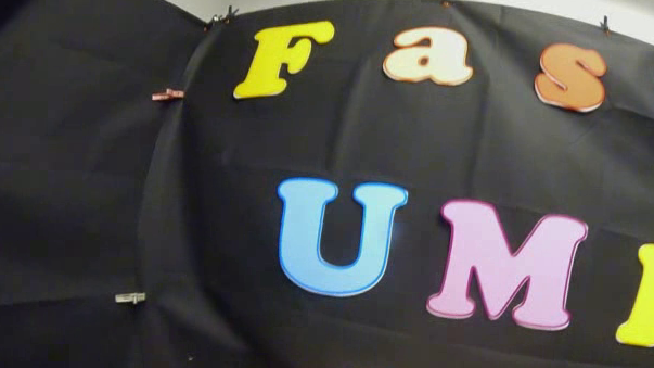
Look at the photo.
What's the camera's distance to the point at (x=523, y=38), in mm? 790
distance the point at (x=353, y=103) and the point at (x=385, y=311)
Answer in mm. 585
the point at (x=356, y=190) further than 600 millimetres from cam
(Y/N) Y
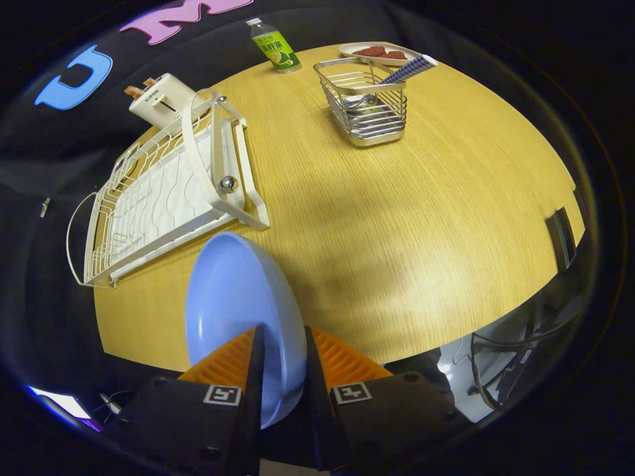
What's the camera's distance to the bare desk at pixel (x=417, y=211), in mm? 202
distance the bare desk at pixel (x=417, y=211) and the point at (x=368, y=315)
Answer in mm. 124
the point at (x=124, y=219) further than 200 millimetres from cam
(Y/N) Y
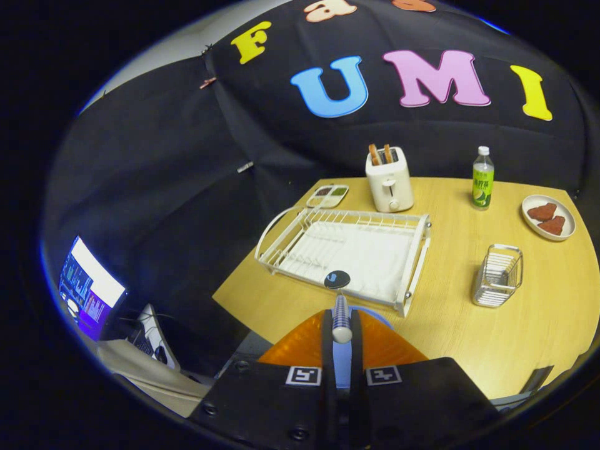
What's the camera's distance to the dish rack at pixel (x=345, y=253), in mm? 507
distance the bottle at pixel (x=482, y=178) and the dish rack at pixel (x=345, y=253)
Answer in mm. 440
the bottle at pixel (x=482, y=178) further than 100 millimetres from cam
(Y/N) Y
